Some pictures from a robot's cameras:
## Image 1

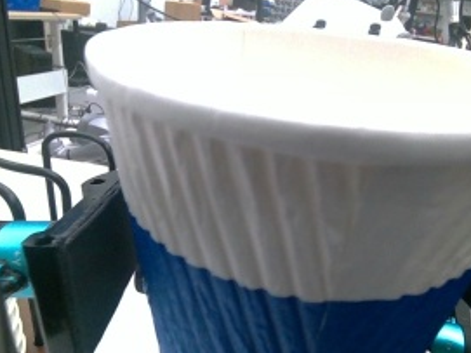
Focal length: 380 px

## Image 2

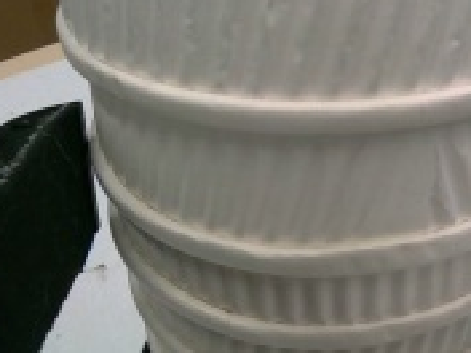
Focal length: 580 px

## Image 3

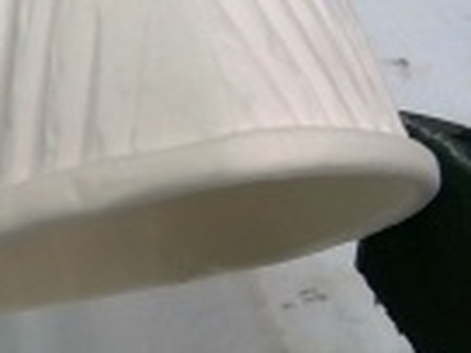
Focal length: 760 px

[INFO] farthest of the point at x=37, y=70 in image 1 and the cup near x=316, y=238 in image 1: The point at x=37, y=70 in image 1
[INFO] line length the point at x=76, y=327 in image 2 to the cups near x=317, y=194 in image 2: 0.30 meters
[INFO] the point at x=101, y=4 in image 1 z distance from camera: 3.68 meters
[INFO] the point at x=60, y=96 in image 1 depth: 2.58 meters
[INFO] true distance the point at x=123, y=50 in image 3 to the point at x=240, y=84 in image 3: 0.01 meters
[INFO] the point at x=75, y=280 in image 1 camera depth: 0.07 meters
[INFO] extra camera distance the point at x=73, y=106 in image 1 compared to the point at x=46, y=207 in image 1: 2.43 meters
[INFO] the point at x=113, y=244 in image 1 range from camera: 0.08 meters
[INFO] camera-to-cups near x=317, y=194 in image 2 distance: 0.06 meters
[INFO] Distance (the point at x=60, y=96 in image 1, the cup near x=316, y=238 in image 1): 2.85 meters
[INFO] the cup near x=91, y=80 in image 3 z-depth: 0.07 meters
